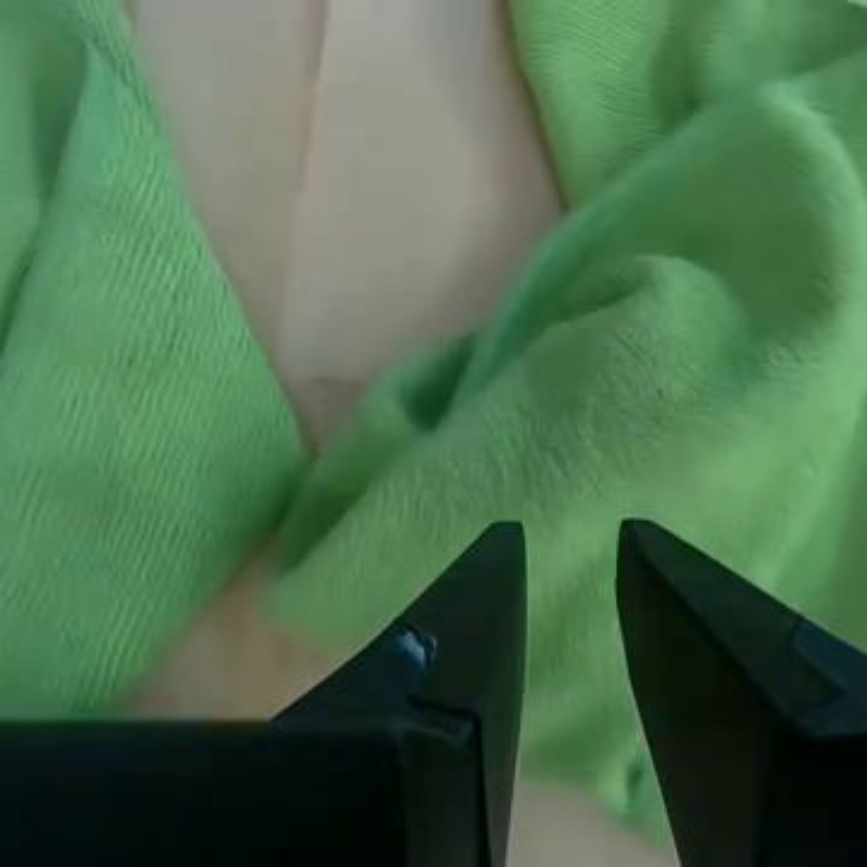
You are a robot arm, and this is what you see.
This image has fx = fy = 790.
<question>Shift the hand to face the green towel seen at x=742, y=374: how much over and up or down? A rough figure will do. Answer in a sentence.</question>
<answer>Jog 3 centimeters right and 1 centimeter up.</answer>
<question>Along the direction of approach, how far does the green towel seen at x=742, y=374 lie ahead of the tips? A rough figure will do. Tell me briefly.</question>
<answer>6 centimeters forward.</answer>
